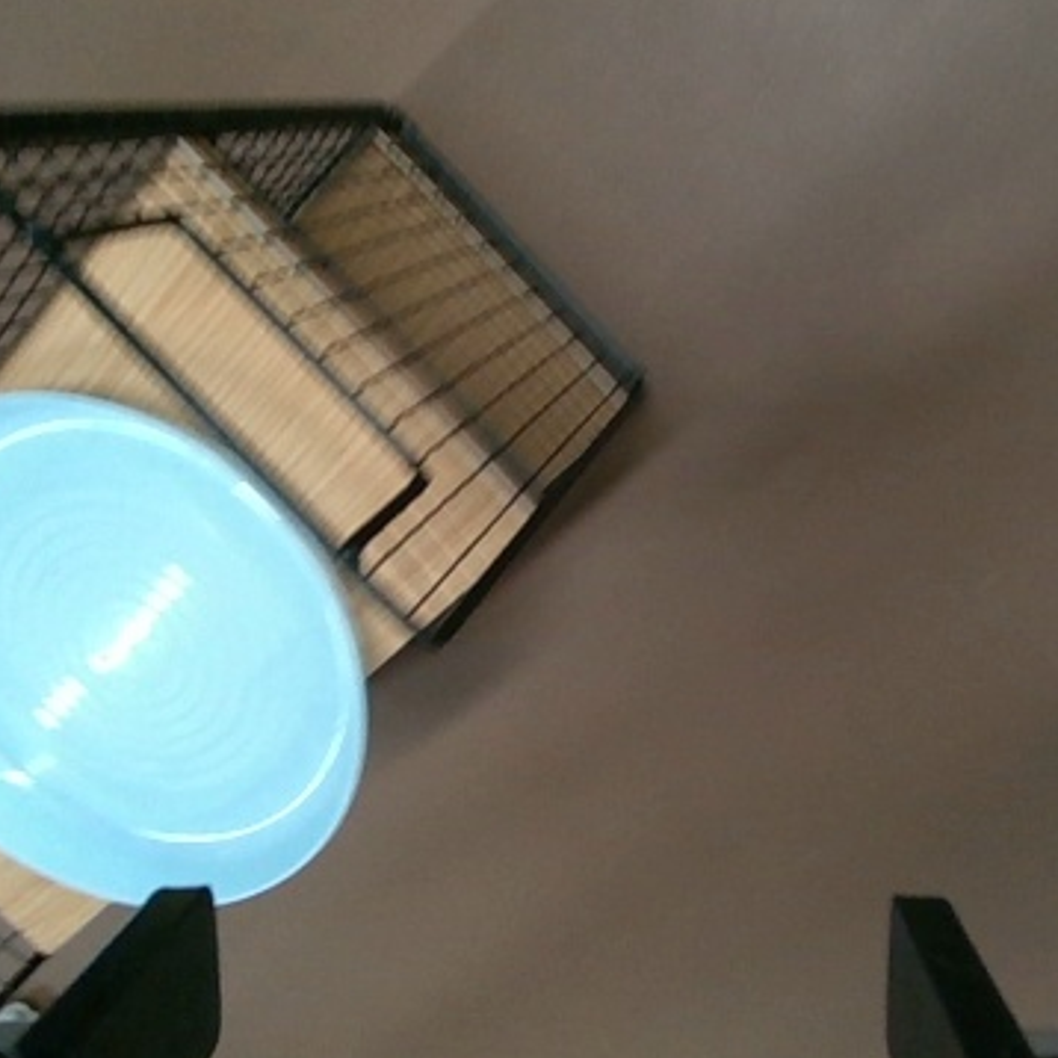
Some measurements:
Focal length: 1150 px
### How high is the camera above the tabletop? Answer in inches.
18.4 in

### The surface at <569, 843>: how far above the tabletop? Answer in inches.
0.0 in

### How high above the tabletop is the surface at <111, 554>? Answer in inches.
7.2 in

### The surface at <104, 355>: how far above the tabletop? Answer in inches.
6.5 in

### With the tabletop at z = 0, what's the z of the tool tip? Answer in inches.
13.4 in

